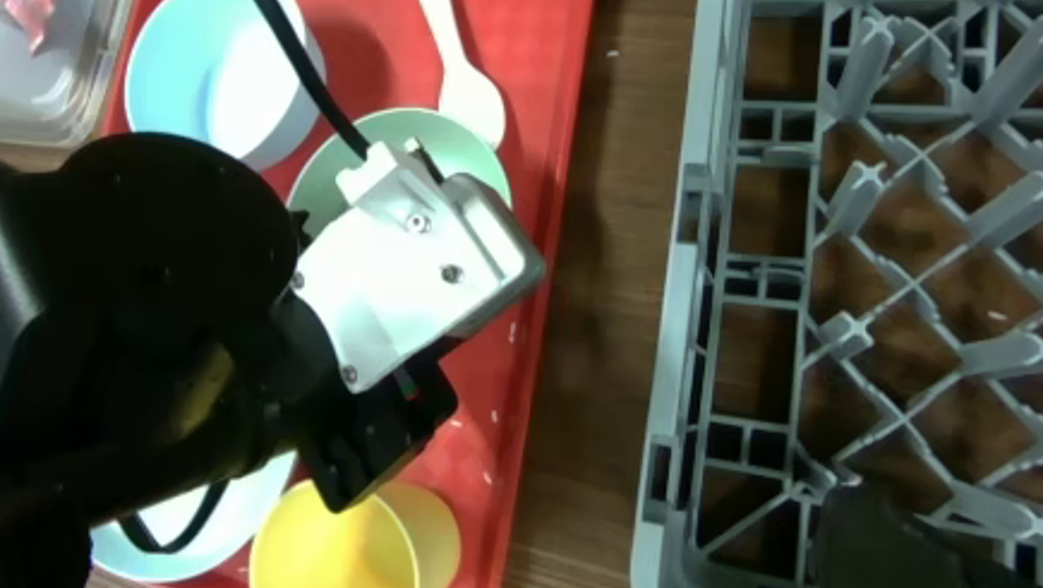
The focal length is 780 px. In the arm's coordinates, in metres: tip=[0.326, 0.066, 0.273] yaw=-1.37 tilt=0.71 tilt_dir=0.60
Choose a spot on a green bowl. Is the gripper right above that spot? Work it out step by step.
Green bowl: at (456, 138)
Going straight down, the gripper lands at: (642, 440)
Error right in the image ≈ -0.083 m
Error up in the image ≈ 0.147 m
Image right, in the arm's axes = (cos(yaw), sin(yaw)) = (cos(-1.37), sin(-1.37)) = (0.199, -0.980)
Image up, in the arm's axes = (-sin(yaw), cos(yaw)) = (0.980, 0.199)
Move = error right × image right + error up × image up = -0.083 × (0.199, -0.980) + 0.147 × (0.980, 0.199) = (0.128, 0.111) m
New position = tip + move = (0.326, 0.066) + (0.128, 0.111) = (0.454, 0.177) m
Length of the move = √(0.128² + 0.111²) = 0.169 m
Lined up (within 0.02 m)? 0.169 ≥ 0.02, so no
